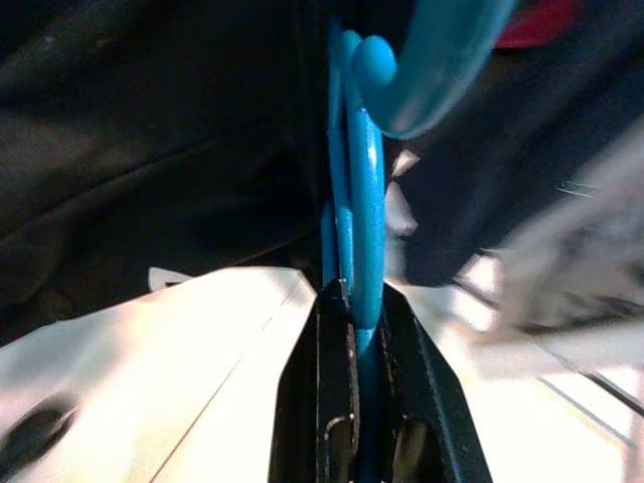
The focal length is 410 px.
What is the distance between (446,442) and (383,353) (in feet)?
0.057

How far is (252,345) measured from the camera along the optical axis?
2.649 feet

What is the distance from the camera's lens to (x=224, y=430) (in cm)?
72.9

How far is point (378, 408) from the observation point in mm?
69

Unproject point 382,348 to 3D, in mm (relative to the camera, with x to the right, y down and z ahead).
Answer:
(11, 21, 74)

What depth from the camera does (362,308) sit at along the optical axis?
0.247 ft

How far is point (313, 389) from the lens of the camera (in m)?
0.066

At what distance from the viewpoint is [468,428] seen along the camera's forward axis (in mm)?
63

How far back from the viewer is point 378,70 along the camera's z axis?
2.59 inches

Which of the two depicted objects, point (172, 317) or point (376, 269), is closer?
point (376, 269)

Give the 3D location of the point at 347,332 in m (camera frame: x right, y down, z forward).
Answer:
(0.005, 0.018, 0.075)

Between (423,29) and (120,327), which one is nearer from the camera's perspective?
(423,29)

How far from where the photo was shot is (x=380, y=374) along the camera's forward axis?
0.072 m

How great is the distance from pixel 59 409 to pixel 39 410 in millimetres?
29

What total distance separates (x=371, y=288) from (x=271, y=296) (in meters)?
0.803

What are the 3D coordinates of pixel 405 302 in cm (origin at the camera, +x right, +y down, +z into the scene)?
(1.8, 1.4, 8.4)

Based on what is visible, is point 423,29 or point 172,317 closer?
point 423,29

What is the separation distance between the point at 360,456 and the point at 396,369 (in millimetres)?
16

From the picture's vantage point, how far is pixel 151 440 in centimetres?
69.4

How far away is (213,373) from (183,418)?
90mm
